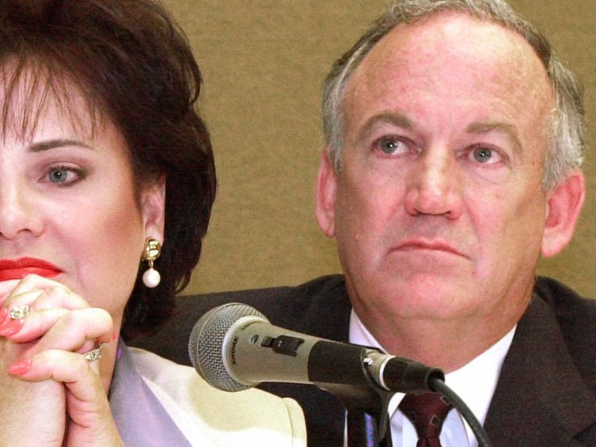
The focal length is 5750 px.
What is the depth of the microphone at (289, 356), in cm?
354.3
